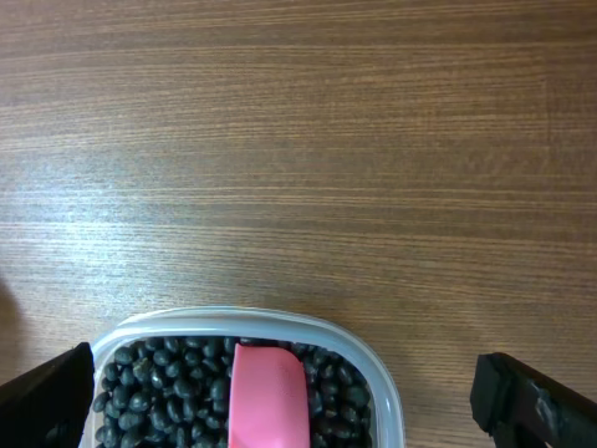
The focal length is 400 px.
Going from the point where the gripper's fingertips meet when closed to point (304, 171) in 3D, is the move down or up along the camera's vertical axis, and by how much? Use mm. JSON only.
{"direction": "up", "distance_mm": 69}

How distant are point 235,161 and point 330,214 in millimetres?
74

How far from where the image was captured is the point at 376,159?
254mm

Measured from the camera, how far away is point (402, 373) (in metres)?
0.239

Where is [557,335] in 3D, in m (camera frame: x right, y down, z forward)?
(0.144, 0.062, 0.226)

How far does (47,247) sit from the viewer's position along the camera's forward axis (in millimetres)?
293

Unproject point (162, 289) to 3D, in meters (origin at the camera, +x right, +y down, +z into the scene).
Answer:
(-0.093, 0.044, 0.273)

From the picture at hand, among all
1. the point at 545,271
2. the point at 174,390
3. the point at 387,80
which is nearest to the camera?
the point at 174,390

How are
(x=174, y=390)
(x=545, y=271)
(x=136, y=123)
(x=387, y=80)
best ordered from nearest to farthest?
(x=174, y=390) < (x=545, y=271) < (x=387, y=80) < (x=136, y=123)

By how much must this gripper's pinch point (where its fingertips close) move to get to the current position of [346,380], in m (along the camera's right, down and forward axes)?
(0.027, 0.045, 0.110)

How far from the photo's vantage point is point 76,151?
0.972 feet

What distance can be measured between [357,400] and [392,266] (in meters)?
0.080

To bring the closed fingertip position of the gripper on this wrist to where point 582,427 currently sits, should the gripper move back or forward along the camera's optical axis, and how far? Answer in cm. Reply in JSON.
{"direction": "back", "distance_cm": 3.0}

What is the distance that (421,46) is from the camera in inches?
10.05

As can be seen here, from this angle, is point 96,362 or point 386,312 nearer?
point 96,362

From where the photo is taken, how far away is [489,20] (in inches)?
9.80

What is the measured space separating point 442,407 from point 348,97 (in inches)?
7.71

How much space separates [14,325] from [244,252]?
0.614ft

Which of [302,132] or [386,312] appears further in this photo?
[302,132]

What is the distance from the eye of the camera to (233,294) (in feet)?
0.863

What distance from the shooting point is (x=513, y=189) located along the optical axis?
23.7 cm

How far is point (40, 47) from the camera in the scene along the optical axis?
31.2 cm

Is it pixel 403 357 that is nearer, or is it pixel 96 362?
pixel 96 362

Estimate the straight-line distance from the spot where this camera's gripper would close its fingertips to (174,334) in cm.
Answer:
11.9

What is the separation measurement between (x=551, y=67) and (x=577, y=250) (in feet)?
0.355

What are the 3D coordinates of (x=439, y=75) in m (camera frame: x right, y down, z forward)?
(0.088, -0.092, 0.251)
